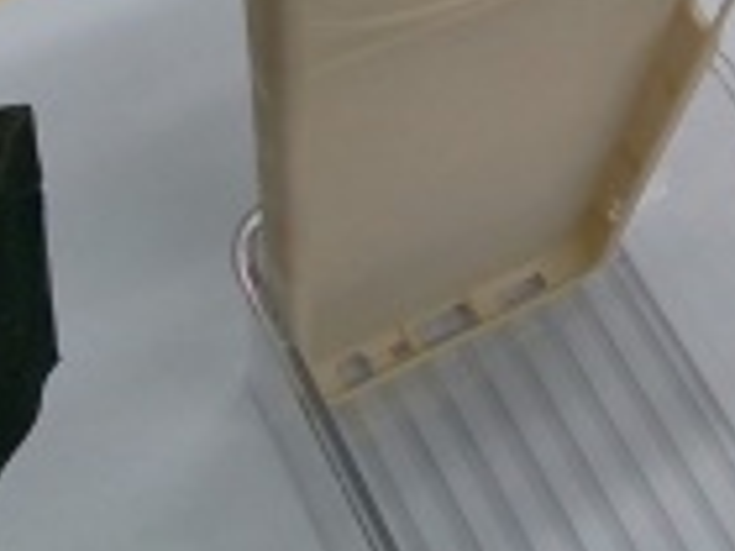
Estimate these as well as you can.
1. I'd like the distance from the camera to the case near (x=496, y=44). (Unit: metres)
0.170 metres.
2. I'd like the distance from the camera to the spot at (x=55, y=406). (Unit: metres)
0.249 metres.
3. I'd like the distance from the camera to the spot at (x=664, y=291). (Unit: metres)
0.271 metres.
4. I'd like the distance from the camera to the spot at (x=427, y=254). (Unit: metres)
0.228 metres.
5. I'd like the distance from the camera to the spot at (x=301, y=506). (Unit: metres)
0.245 metres.
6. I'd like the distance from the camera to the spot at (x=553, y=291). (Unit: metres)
0.263 metres.
